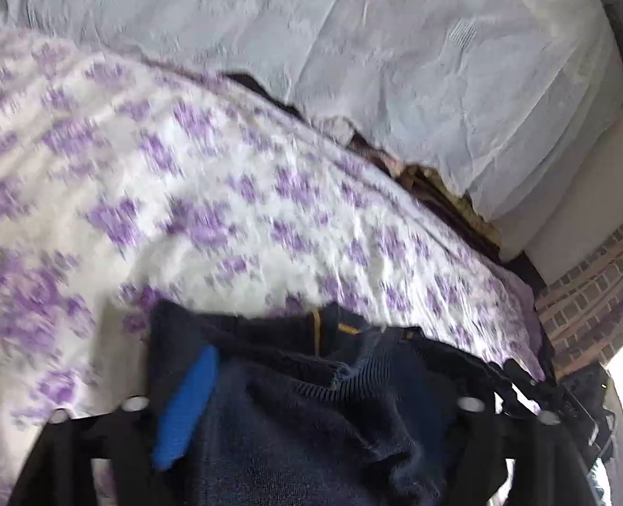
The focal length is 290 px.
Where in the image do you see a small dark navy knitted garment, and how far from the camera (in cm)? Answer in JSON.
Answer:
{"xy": [306, 444], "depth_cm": 14.0}

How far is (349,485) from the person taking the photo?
0.131m

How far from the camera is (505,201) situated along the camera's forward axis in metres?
0.685

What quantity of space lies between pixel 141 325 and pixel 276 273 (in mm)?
132

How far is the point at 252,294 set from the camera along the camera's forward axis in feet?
0.733

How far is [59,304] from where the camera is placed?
10.9 centimetres

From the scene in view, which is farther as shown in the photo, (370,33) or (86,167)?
(370,33)

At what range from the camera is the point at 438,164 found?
59.4 cm

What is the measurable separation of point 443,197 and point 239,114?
522 millimetres

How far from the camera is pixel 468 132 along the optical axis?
537 millimetres

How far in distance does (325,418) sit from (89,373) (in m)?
0.137

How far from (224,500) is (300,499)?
43 mm

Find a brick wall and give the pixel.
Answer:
(611, 283)

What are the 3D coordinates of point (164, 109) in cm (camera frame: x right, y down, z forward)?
(-16.8, -17.1, 27.7)

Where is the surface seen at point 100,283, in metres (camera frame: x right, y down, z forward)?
(-0.125, 0.016, 0.138)

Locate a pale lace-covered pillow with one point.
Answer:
[400,58]

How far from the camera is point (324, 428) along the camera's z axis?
0.491 ft

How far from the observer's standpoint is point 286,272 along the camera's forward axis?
268 millimetres

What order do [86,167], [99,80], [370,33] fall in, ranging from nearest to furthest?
[86,167] → [99,80] → [370,33]

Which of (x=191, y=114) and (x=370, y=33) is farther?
(x=370, y=33)
